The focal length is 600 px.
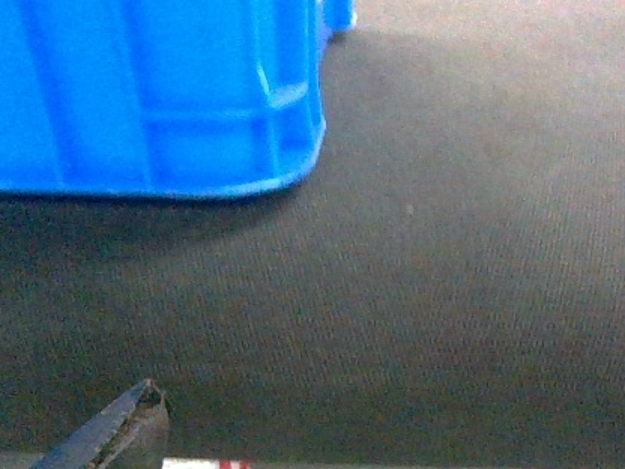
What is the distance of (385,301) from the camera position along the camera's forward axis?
192 millimetres

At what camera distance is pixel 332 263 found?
20.2cm

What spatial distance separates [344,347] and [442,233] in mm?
60

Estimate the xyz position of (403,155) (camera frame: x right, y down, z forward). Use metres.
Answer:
(0.041, -0.035, 0.269)

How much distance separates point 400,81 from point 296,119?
0.176 m

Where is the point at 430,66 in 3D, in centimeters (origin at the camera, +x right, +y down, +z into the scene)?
(8.3, -11.7, 42.0)

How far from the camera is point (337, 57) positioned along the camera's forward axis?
17.12 inches

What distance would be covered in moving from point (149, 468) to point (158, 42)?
5.27 inches

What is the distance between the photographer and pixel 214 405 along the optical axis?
0.188 metres

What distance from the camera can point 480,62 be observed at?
43.7 centimetres

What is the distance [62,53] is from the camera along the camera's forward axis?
192mm

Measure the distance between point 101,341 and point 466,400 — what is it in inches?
4.52

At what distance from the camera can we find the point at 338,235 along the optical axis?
8.33 inches

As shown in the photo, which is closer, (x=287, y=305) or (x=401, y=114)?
(x=287, y=305)

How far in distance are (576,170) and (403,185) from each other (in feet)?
0.270

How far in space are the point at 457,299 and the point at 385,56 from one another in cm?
29.2

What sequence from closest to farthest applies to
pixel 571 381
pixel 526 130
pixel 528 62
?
pixel 571 381, pixel 526 130, pixel 528 62

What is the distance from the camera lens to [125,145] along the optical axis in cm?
21.1

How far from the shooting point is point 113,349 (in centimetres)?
18.8

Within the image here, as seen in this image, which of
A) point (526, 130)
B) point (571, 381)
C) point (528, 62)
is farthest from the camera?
point (528, 62)

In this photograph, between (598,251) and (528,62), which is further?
(528,62)

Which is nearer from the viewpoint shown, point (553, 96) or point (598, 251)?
point (598, 251)

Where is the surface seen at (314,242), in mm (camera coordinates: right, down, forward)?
(1, 3, 208)
